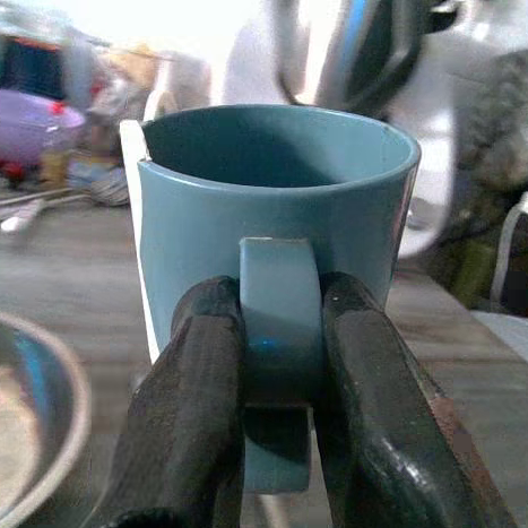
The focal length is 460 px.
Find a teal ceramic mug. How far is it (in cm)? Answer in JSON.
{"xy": [270, 197], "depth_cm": 8.7}
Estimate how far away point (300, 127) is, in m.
0.16
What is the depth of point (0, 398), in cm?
19.8
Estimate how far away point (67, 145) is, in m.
0.51
